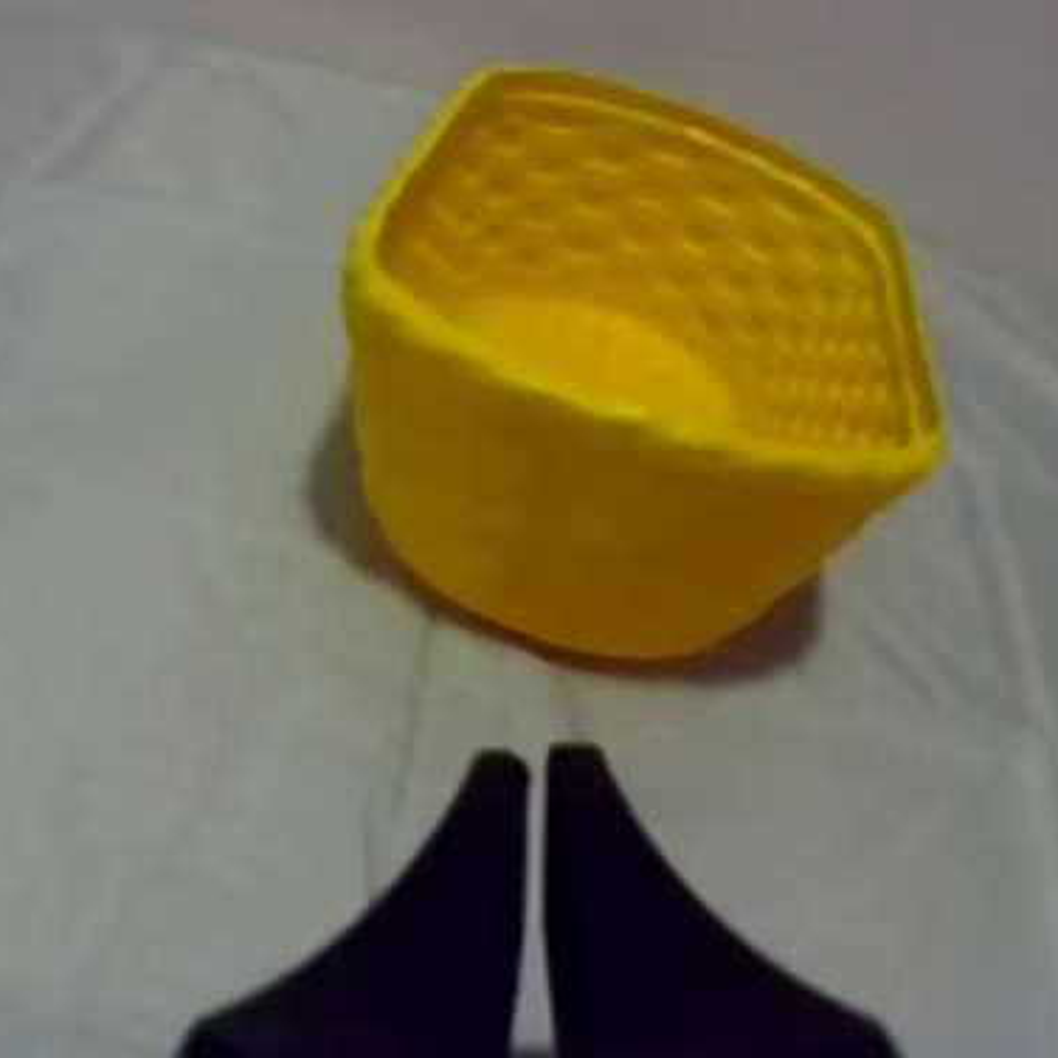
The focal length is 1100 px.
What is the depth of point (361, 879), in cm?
27.2
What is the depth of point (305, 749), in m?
0.29
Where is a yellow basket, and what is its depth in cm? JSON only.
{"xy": [651, 417], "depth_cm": 26.0}
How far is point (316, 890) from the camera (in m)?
0.27
